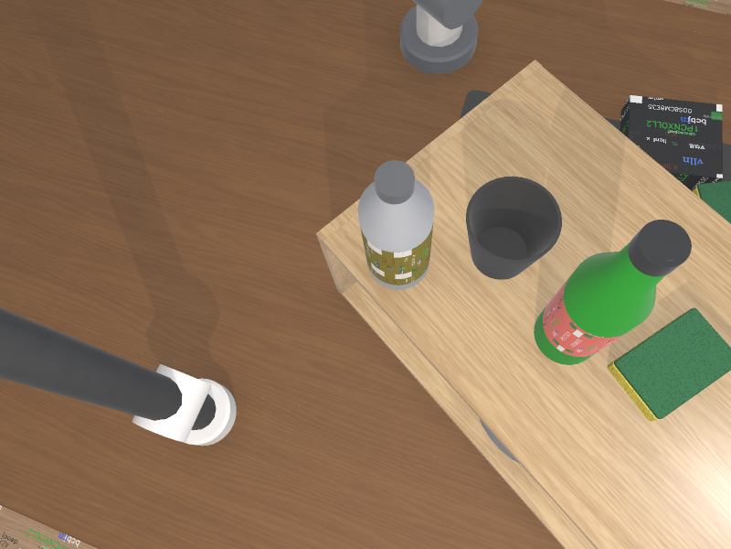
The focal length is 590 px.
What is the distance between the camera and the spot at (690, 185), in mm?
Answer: Its depth is about 804 millimetres.
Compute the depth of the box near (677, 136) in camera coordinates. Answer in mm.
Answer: Its depth is about 798 millimetres.
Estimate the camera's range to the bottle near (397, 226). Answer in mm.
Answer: Roughly 463 millimetres from the viewpoint.
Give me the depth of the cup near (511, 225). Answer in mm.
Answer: 592 millimetres or so.
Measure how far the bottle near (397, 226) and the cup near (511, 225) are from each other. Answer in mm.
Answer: They're about 178 millimetres apart.
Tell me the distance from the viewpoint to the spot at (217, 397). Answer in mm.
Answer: It's roughly 731 millimetres from the lens.
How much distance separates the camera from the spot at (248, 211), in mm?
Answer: It's roughly 850 millimetres from the lens.
